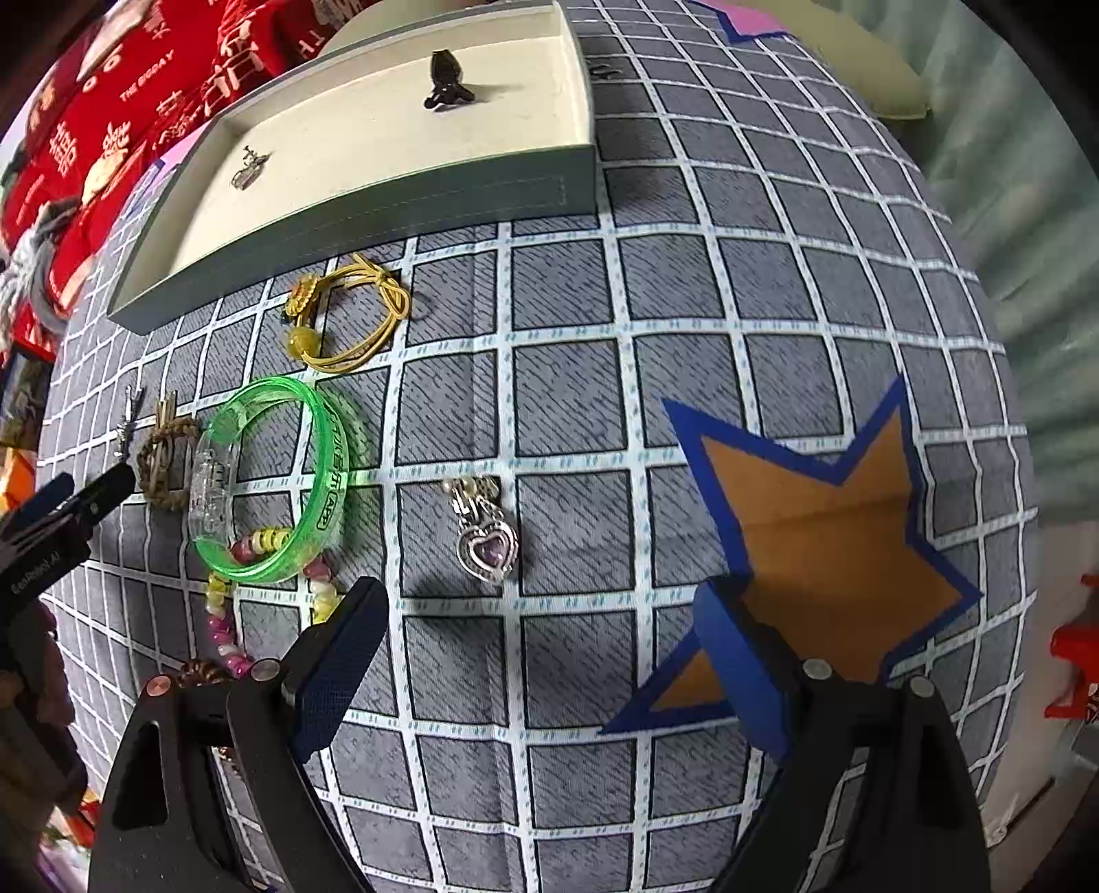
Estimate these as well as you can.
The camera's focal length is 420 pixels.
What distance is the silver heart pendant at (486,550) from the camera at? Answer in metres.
Roughly 0.124 metres.
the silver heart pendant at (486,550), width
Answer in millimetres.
Approximately 18 millimetres.
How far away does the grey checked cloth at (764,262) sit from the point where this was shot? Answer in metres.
Around 0.130 metres.
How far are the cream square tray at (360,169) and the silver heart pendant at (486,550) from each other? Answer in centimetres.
roughly 19.4 centimetres
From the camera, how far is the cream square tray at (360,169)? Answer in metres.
0.160 metres, roughly.
